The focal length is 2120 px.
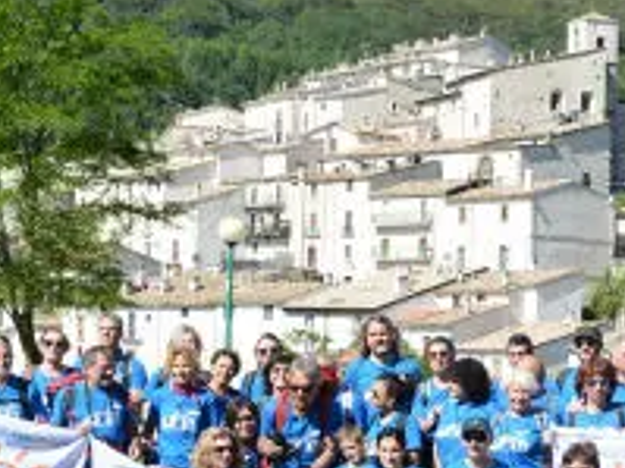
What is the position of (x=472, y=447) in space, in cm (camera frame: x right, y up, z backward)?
(102, -137, -1370)

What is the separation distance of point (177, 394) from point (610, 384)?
9.77ft

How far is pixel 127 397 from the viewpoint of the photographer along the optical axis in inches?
594

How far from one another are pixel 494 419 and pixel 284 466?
1.54 m

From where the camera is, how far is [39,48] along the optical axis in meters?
30.5

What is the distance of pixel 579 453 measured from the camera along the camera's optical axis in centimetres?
1344

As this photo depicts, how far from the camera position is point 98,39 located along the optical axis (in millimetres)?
30881

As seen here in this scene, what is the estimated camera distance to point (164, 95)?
3445cm

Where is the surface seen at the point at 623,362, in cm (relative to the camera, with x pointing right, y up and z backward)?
(214, -89, -1488)

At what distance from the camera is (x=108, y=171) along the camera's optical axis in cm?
3218

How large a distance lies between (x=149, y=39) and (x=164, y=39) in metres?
0.54

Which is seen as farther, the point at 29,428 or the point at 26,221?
the point at 26,221

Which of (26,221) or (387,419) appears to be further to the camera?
(26,221)

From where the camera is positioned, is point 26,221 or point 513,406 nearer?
point 513,406

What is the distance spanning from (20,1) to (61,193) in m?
2.91

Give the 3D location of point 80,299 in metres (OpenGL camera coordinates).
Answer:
(-3.45, -0.98, -31.41)

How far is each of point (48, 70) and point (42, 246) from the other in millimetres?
2653

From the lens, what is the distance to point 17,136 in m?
30.7

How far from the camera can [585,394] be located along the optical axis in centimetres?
1472

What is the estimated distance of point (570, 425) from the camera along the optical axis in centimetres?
1467

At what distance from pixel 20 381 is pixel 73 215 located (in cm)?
1639
